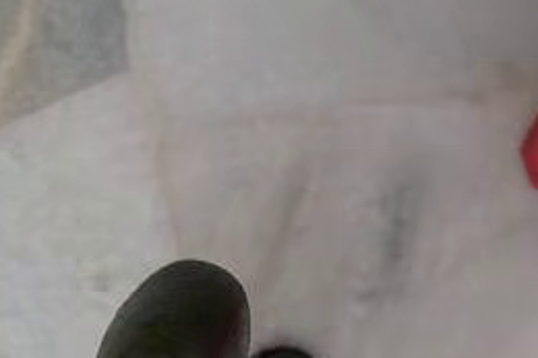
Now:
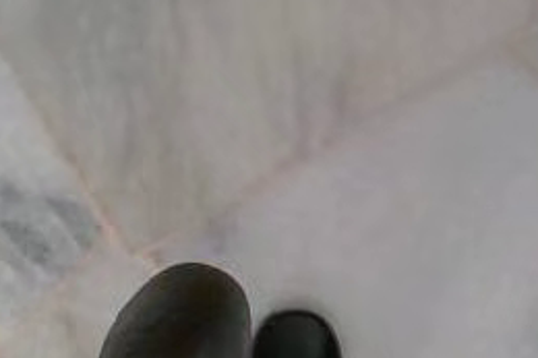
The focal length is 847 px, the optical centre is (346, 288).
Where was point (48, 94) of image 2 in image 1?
out of view
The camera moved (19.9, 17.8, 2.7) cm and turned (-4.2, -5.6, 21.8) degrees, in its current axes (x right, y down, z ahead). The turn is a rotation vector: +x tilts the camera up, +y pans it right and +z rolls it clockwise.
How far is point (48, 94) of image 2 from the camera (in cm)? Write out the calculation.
Same point in image 1: out of view, so can't triangulate
Estimated depth ≈ 60.8 cm
